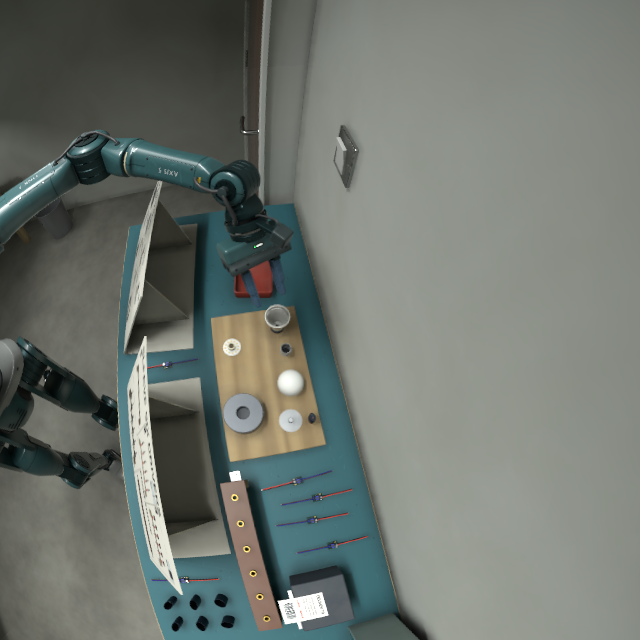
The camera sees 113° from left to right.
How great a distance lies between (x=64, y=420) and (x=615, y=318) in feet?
6.597

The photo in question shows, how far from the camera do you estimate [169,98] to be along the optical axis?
4.927ft

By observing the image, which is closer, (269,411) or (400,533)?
(400,533)

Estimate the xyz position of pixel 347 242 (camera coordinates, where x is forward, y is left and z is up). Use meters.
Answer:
(0.606, -0.052, 0.148)

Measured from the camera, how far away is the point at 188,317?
79.3 cm

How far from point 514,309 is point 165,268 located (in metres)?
0.879

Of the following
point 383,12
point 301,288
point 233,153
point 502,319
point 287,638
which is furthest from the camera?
point 233,153

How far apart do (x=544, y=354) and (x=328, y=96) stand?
0.616 m

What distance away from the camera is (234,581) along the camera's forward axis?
0.532 metres

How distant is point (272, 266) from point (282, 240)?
0.125m

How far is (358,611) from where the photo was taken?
52.6 cm

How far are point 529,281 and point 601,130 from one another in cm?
12.5

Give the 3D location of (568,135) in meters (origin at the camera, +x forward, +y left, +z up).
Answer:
(0.141, -0.160, 0.119)

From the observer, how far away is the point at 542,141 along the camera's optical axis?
0.164 meters

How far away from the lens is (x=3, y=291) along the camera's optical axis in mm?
1544

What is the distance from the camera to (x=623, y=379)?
134 millimetres

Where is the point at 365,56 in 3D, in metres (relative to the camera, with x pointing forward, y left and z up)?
(0.369, -0.068, 0.393)

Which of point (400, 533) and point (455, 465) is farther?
point (400, 533)

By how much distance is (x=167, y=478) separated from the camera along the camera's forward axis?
615mm

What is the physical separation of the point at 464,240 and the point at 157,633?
76.41 inches

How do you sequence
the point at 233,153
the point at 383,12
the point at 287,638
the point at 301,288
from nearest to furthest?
the point at 383,12
the point at 287,638
the point at 301,288
the point at 233,153

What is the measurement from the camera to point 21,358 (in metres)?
0.547

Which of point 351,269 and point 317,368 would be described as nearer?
point 351,269
